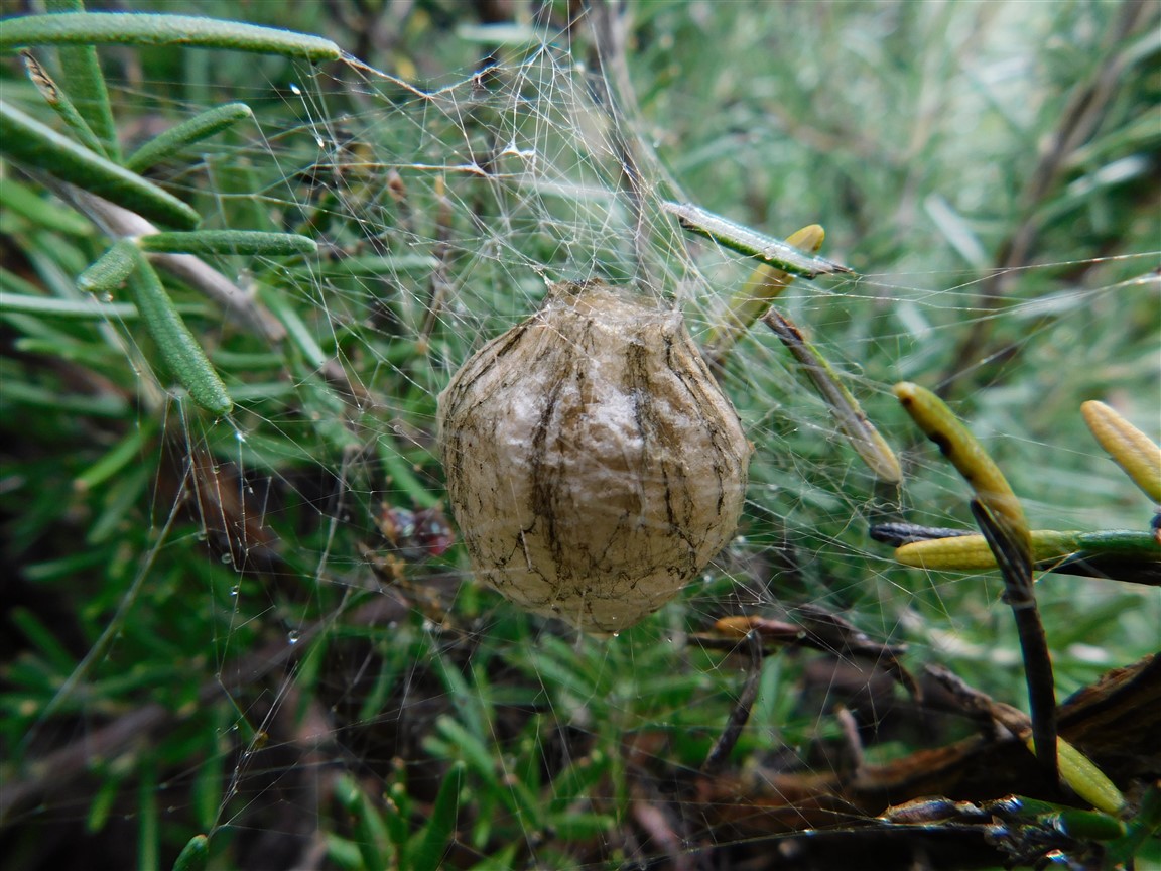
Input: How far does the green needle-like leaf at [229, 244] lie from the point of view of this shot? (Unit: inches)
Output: 2.4 in or so.
